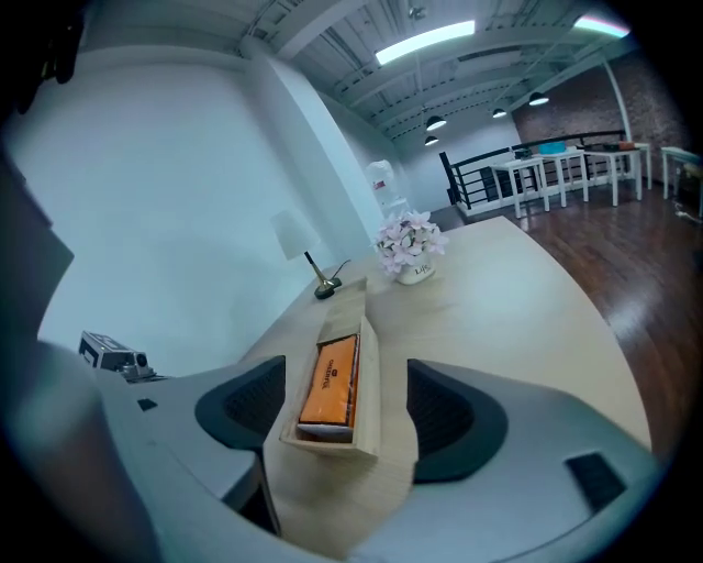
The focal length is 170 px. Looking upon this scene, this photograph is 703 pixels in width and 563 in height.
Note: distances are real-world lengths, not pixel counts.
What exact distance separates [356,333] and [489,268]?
0.37 m

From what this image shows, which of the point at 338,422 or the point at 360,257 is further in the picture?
the point at 360,257

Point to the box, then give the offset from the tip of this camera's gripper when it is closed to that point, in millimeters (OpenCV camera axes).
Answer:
(368,362), offset (38, 82, 149)

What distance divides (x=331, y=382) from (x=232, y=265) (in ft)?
2.17

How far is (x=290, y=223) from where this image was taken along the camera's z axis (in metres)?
0.57

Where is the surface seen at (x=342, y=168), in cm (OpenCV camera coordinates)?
(-5.3, -80.4, 106.6)

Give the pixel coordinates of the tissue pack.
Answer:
[331,382]

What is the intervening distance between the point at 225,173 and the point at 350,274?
32.12 inches

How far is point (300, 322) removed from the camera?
0.61 m

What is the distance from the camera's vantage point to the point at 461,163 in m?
2.15

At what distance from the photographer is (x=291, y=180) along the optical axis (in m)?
0.99

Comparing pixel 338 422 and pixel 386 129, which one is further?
pixel 386 129

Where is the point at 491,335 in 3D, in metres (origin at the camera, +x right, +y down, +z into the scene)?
(0.244, 0.096, 0.226)

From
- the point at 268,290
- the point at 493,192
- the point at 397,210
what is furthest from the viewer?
the point at 493,192

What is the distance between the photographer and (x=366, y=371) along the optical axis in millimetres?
234

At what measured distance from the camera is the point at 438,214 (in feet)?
11.78

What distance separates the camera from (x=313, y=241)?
2.023ft

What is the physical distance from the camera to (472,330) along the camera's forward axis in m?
0.26

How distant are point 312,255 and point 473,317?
93.8 cm
